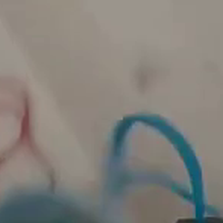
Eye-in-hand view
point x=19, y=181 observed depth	0.299 metres
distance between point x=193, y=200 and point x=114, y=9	0.125 metres
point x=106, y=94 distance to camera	0.301 metres
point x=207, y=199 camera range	0.288 metres
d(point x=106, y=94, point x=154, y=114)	0.031 metres
